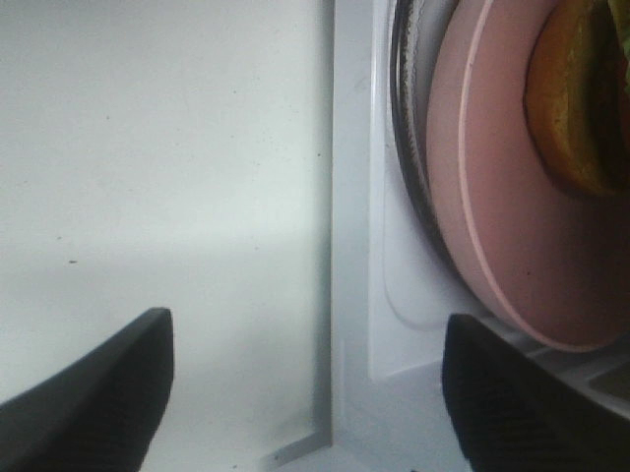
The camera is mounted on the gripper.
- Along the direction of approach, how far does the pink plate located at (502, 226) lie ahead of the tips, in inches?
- 4.2in
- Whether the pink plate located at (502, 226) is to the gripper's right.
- yes
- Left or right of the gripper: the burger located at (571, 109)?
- right
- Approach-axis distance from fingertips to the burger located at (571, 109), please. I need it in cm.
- 10.9cm
